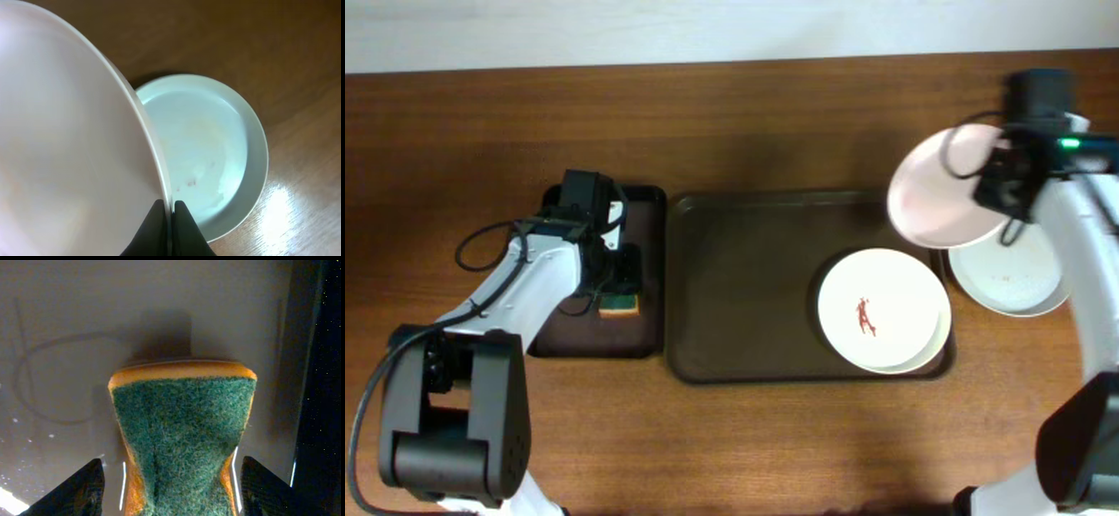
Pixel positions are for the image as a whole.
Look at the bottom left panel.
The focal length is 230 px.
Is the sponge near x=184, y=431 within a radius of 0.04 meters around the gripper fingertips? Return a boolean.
true

